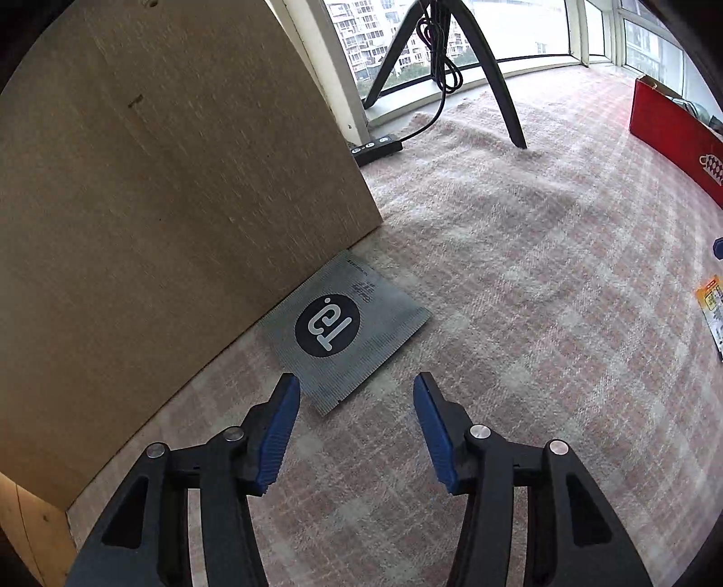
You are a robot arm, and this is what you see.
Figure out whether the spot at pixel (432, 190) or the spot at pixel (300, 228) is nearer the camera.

spot at pixel (300, 228)

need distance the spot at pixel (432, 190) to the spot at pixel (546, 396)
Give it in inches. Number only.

6.3

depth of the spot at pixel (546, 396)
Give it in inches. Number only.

4.0

